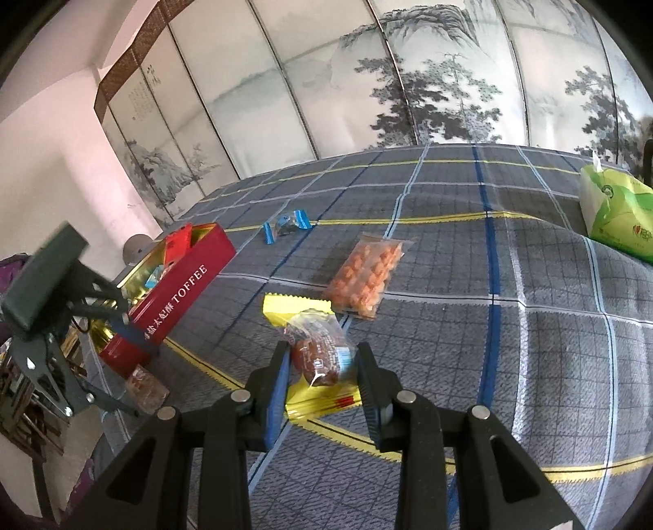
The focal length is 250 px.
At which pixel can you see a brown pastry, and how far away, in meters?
(318, 355), 0.105 meters

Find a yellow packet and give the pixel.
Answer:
[294, 306]

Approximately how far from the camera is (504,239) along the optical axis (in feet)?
0.59

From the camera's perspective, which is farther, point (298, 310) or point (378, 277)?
point (378, 277)

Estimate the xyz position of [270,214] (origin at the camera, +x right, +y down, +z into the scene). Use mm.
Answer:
(-88, -116, 411)

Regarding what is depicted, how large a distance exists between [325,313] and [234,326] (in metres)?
0.13

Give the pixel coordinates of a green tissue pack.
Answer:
[612,212]

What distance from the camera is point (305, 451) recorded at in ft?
0.39

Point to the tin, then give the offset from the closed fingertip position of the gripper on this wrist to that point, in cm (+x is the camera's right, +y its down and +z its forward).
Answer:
(184, 285), offset (-16.7, -3.2, 14.1)

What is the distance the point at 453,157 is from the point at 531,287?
0.34 metres

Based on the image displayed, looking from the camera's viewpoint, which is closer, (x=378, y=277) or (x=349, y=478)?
(x=349, y=478)

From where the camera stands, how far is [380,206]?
30.2 centimetres

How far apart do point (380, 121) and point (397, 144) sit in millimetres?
119

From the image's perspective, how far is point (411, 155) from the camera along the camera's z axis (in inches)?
17.00

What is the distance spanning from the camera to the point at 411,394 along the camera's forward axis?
7.6 centimetres

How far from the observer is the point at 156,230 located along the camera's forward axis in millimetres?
2743

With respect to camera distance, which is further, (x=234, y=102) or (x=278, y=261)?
(x=234, y=102)

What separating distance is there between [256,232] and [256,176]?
460mm

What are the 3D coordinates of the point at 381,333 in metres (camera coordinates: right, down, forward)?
(0.041, 0.035, 0.165)

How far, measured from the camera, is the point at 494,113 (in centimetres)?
61.2

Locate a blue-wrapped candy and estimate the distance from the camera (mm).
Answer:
[286,226], 322 mm

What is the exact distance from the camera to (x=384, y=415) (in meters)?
0.07
